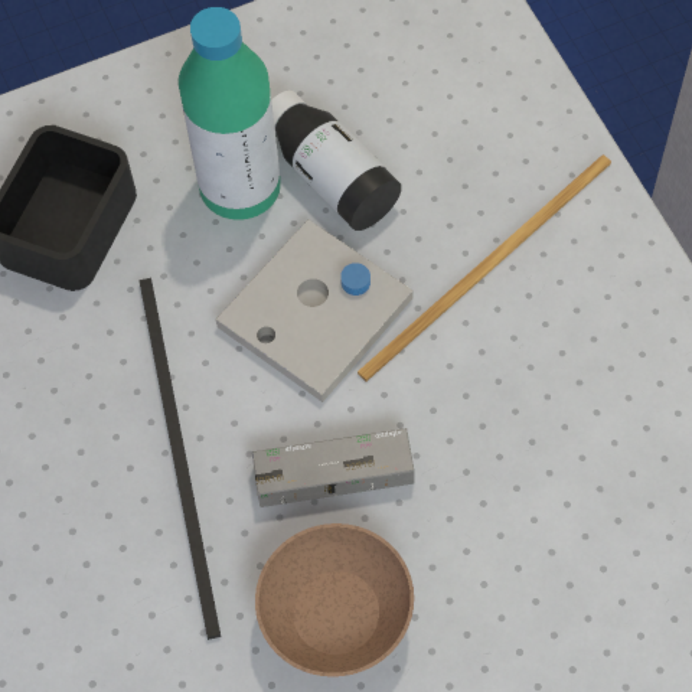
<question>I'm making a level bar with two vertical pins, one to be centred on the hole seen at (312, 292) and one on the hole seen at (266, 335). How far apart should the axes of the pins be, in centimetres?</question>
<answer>4</answer>
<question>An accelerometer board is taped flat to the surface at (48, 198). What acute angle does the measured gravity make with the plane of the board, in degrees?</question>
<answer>90</answer>
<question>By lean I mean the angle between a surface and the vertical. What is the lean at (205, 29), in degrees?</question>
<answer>90</answer>
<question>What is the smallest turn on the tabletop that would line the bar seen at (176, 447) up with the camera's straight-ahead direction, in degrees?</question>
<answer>9</answer>
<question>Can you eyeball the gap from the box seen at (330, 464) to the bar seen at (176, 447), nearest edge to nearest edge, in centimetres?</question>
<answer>4</answer>
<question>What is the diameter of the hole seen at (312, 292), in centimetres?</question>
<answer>2</answer>
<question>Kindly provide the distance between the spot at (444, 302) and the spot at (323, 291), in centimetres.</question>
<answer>8</answer>
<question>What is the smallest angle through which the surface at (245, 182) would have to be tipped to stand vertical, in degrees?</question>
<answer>0</answer>
